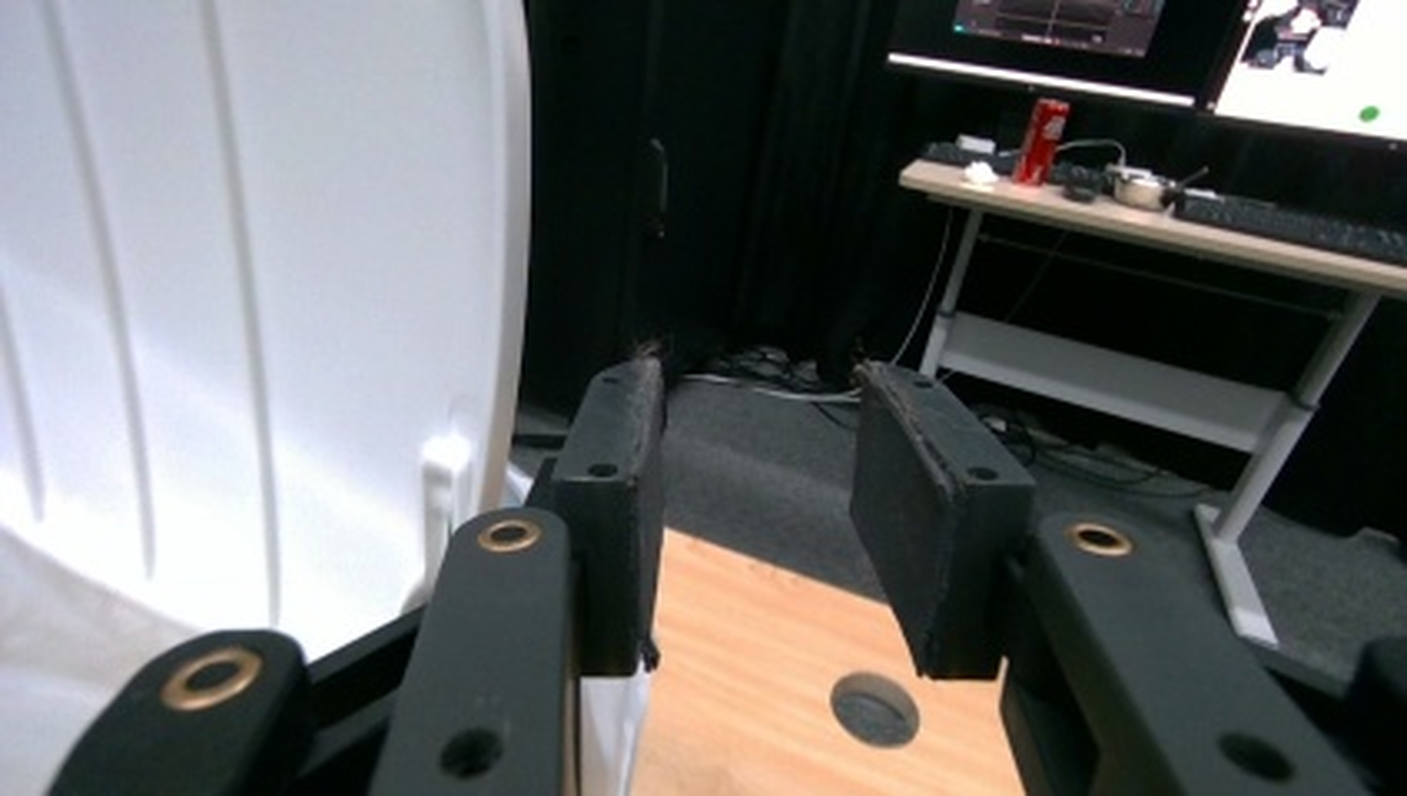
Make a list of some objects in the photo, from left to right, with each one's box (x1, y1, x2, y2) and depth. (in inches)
black curtain: [733, 0, 913, 381], 76.1 in
desk with metal legs: [899, 163, 1407, 647], 59.6 in
black keyboard: [919, 143, 1105, 192], 54.7 in
white plastic panel: [942, 312, 1284, 451], 61.4 in
red soda can: [1012, 100, 1069, 186], 48.0 in
black keyboard: [1175, 192, 1407, 265], 47.4 in
computer monitor: [1208, 0, 1407, 149], 48.6 in
black curtain: [1268, 302, 1407, 551], 64.9 in

